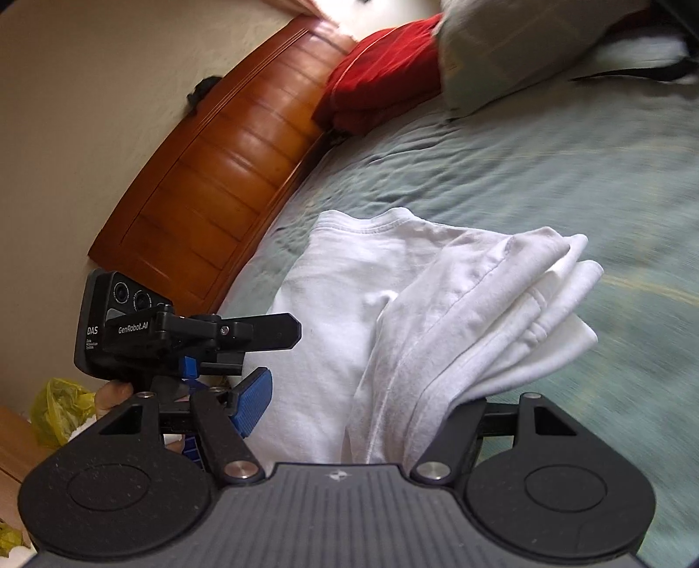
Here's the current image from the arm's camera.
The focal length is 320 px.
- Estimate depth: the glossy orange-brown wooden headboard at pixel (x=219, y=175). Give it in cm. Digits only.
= 108.2
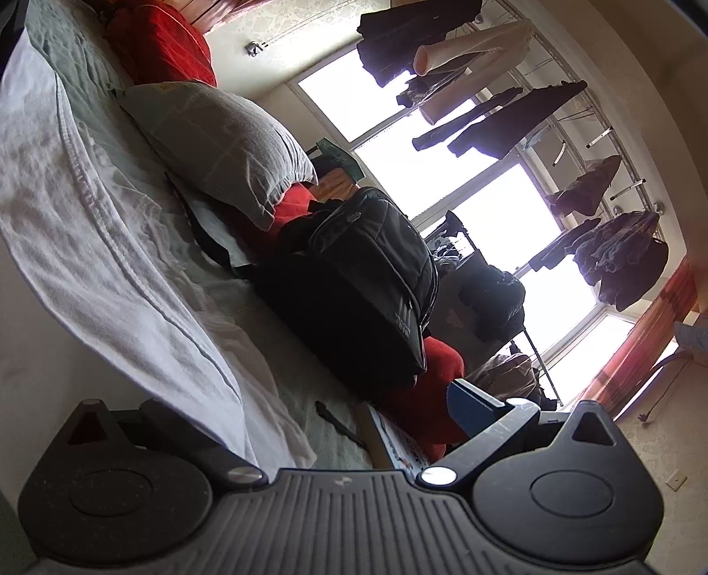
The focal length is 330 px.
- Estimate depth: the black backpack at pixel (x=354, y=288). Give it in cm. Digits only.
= 47.2
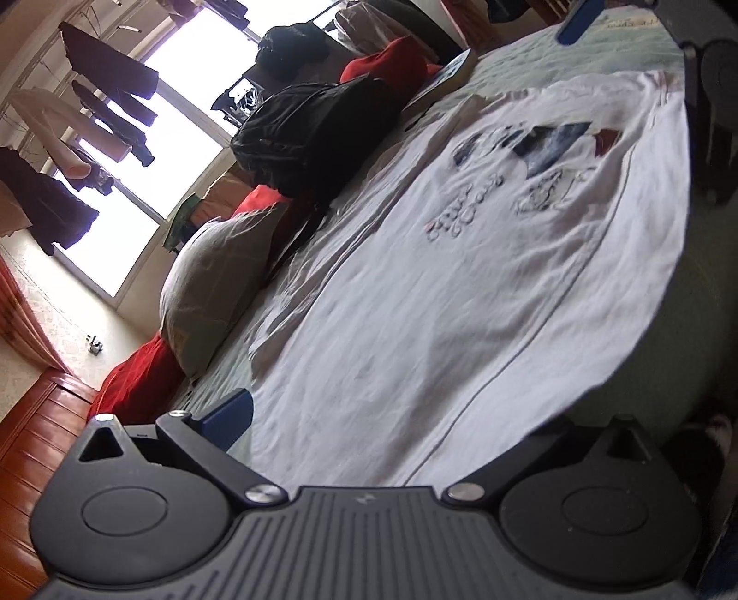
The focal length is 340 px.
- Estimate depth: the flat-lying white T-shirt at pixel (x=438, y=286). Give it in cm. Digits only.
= 21.5
